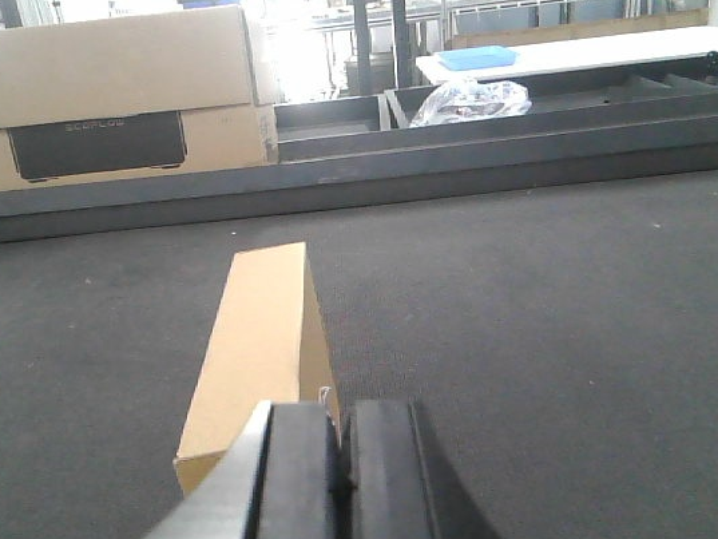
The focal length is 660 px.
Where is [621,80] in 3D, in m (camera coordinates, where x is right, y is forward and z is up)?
(0.789, 2.032, 0.570)

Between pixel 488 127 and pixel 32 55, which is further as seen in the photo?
pixel 488 127

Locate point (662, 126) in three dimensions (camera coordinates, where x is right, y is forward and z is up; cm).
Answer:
(43.5, 97.2, 20.6)

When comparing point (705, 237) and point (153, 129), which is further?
point (153, 129)

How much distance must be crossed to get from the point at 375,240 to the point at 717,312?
39.2 centimetres

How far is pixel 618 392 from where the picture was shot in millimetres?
536

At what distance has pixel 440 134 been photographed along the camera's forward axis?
1200 mm

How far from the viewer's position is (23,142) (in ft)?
2.97

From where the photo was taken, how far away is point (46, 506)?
0.47 meters

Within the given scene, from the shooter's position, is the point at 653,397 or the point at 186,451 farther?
the point at 653,397

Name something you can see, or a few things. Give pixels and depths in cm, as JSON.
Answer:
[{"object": "package", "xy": [261, 347], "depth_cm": 36.0}]

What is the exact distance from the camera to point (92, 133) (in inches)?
36.07

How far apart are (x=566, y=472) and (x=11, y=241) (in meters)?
0.84

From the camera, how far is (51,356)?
655 millimetres

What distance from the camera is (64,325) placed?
2.341ft

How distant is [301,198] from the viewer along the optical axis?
0.99 meters

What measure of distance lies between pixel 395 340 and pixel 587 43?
88.12 inches

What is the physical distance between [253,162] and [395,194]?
0.710 feet
